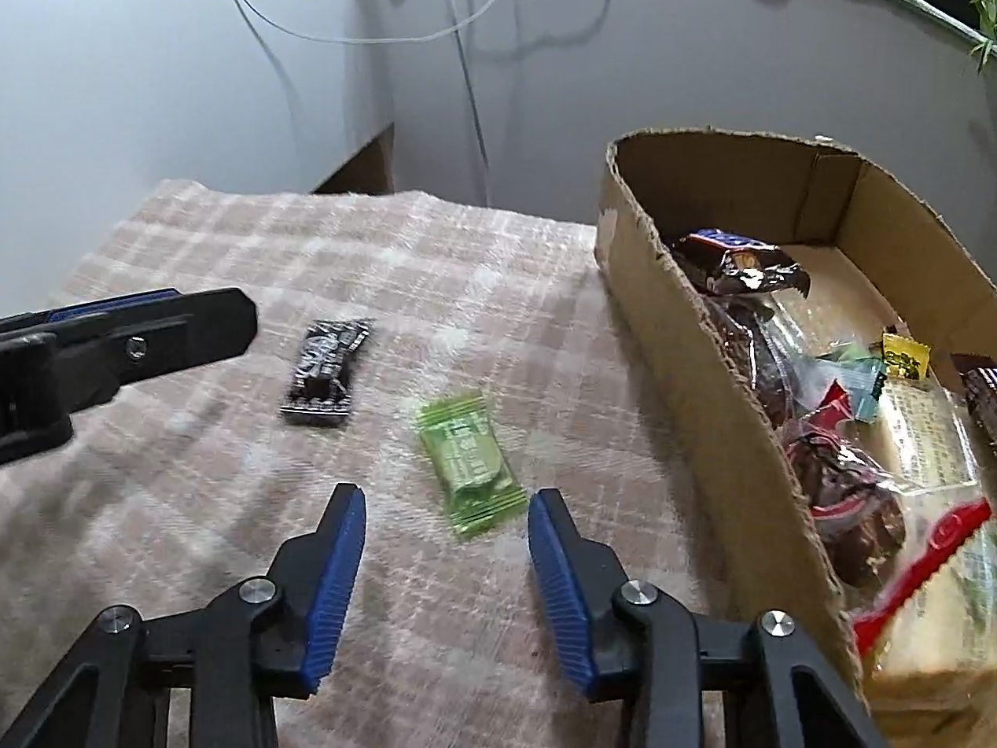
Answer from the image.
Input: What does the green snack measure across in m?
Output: 0.023m
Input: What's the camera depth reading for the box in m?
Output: 0.116m
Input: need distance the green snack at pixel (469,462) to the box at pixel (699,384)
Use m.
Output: 0.075m
